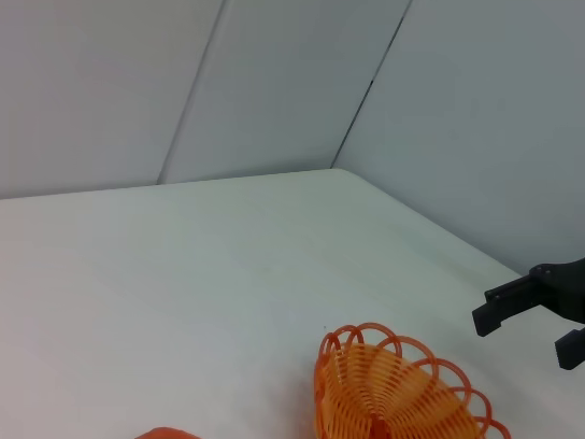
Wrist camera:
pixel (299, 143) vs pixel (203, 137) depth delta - 17.7cm
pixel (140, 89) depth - 54.1cm
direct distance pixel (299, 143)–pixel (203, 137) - 20.2cm
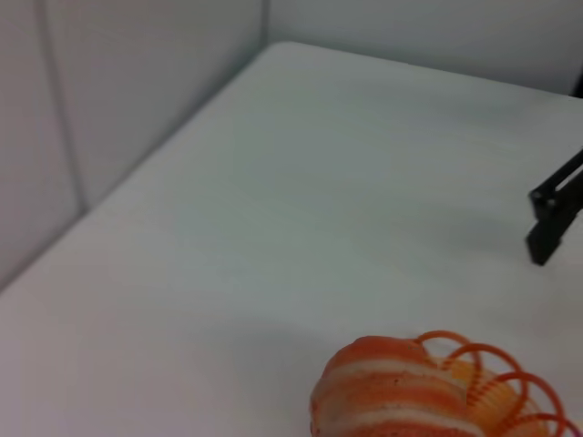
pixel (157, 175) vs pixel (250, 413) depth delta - 16.3cm
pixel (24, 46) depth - 35.1cm
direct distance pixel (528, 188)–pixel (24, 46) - 40.4cm
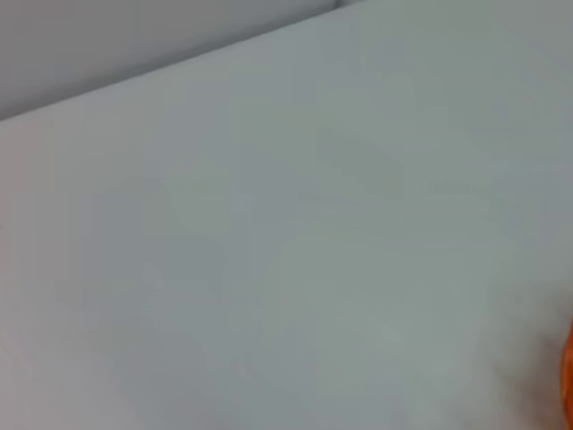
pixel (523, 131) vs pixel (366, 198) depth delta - 6.6cm
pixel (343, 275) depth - 34.1cm
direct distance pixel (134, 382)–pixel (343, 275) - 10.0cm
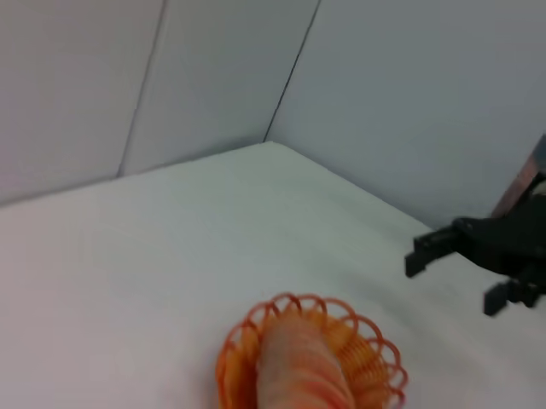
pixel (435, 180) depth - 81.1cm
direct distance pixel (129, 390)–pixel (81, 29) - 29.5cm
